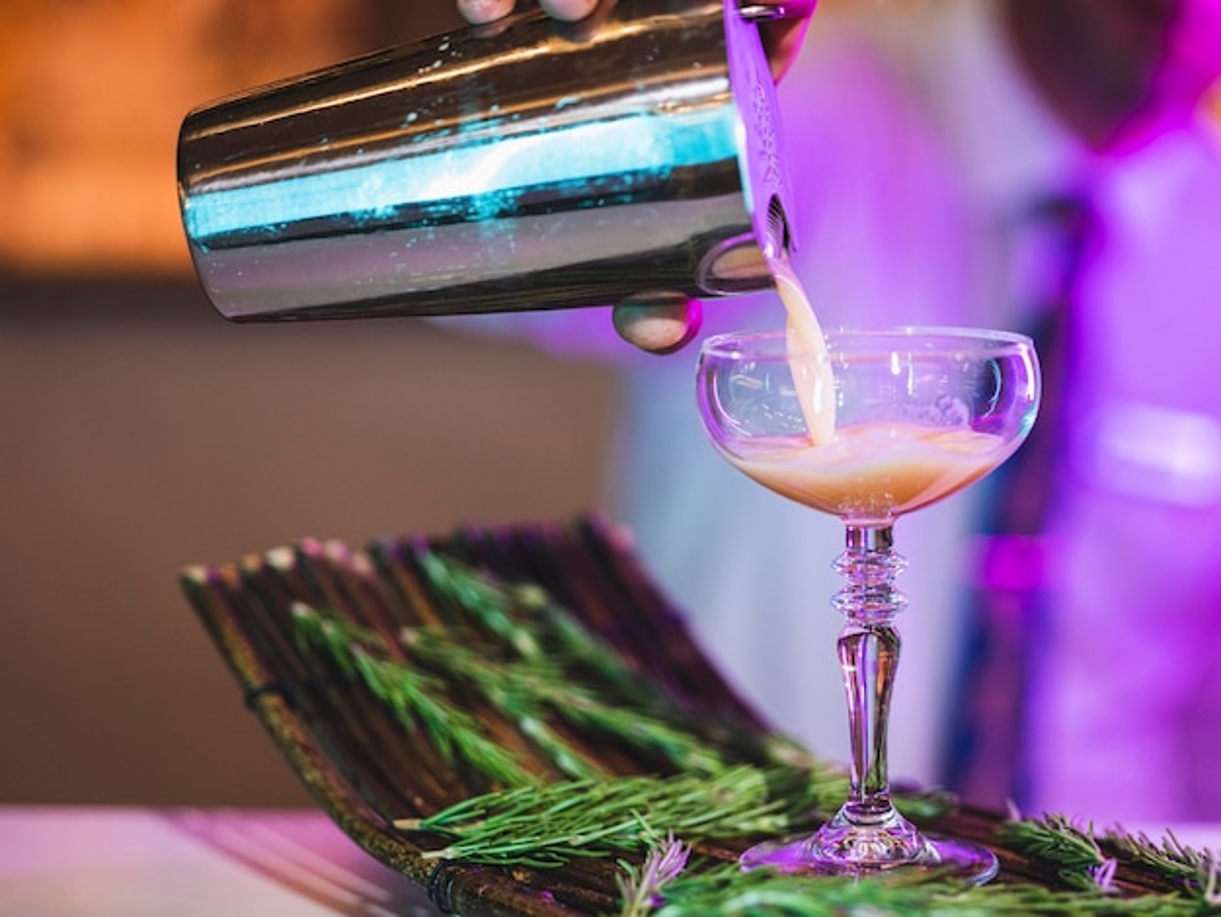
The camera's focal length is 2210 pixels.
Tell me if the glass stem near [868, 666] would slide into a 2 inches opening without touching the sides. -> yes
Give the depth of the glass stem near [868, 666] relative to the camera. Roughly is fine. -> 25 inches
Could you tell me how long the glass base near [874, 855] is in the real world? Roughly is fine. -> 3 inches
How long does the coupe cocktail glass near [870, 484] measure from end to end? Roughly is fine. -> 6 inches
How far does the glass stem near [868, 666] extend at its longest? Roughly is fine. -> 3 inches
